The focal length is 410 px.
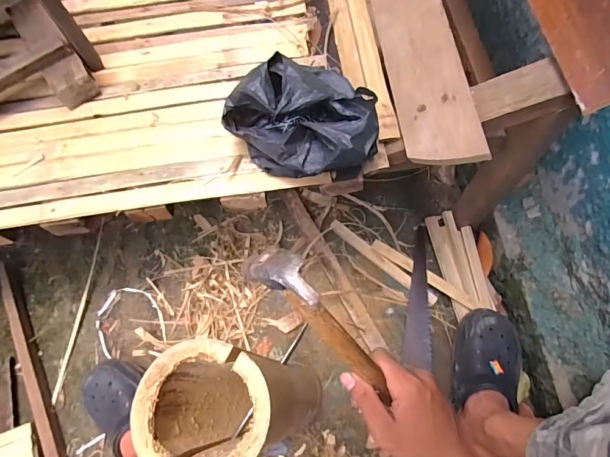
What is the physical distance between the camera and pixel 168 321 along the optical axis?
0.873 meters

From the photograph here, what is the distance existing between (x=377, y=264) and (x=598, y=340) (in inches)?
16.24

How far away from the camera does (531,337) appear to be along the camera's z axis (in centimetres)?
73.7

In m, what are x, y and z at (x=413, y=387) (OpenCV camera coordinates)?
(0.097, 0.142, 0.357)

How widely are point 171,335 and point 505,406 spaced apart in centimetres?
64.7

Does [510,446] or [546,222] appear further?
[546,222]

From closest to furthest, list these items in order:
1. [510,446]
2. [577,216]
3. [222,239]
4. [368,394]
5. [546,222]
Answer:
[368,394] < [510,446] < [577,216] < [546,222] < [222,239]

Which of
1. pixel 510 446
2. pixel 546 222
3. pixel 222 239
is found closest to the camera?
pixel 510 446

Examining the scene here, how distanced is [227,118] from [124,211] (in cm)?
20.4

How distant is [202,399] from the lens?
49.6 cm

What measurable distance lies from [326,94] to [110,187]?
0.346 meters

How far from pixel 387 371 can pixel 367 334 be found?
43.3cm

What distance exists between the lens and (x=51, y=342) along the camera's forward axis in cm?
87.2

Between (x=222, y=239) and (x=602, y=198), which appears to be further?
(x=222, y=239)

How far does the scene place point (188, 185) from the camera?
613 mm

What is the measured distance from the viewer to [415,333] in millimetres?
780

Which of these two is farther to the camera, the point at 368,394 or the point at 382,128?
the point at 382,128

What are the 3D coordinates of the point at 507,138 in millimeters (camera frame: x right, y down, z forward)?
(321, -141, 642)

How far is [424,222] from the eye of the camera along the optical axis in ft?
2.977

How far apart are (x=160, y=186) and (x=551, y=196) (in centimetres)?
69.7

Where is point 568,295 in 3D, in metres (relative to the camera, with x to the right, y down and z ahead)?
(0.472, 0.121, 0.713)

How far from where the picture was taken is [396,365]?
37.7 centimetres

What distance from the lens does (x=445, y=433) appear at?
0.345 meters
